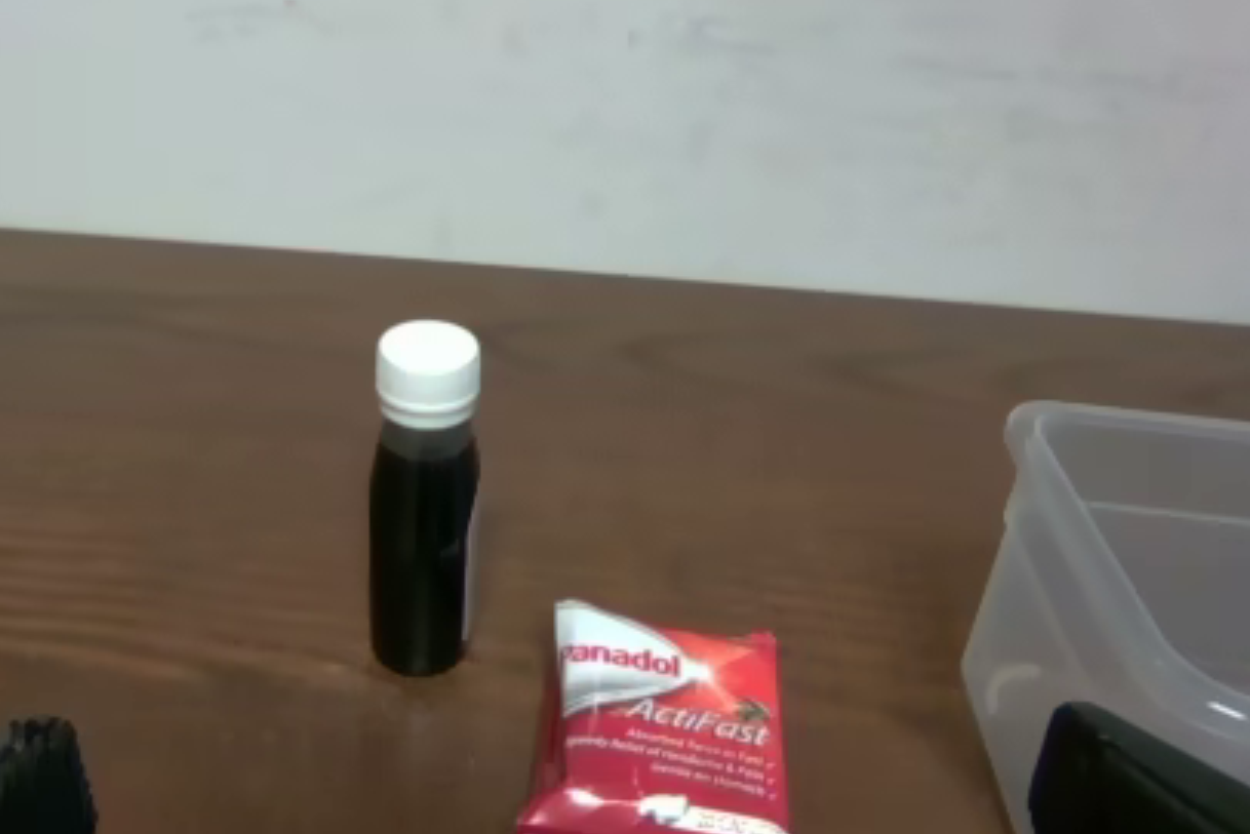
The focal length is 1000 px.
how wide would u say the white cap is 0.028 m
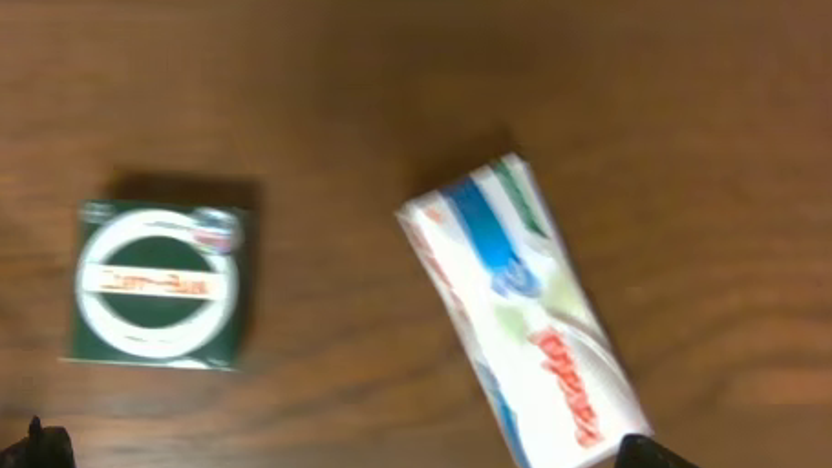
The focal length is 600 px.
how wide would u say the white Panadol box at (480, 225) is 0.050 m
